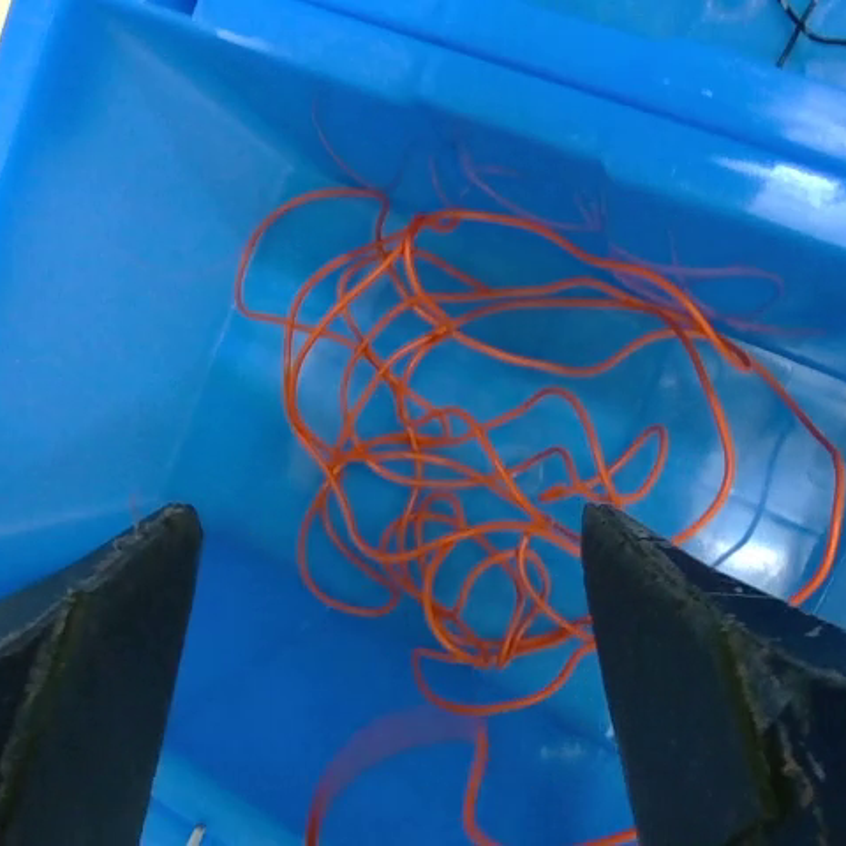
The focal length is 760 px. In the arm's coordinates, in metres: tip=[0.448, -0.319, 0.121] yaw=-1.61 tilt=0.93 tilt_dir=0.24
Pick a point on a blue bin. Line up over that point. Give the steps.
Blue bin: pixel (81, 404)
Spot straight below the gripper: (489, 489)
Error right in the picture ~ -0.098 m
Error up in the picture ~ 0.024 m
Picture right, in the arm's axes = (cos(yaw), sin(yaw)) = (cos(-1.61), sin(-1.61)) = (-0.039, -0.999)
Picture up, in the arm's axes = (-sin(yaw), cos(yaw)) = (0.999, -0.039)
Move = error right * picture right + error up * picture up = -0.098 * (-0.039, -0.999) + 0.024 * (0.999, -0.039) = (0.028, 0.097) m
Goal = tip + move = (0.448, -0.319) + (0.028, 0.097) = (0.476, -0.222) m
Length of the move = sqrt(0.028**2 + 0.097**2) = 0.101 m
Lined up to begin with (within 0.02 m)? 0.101 >= 0.02, so no
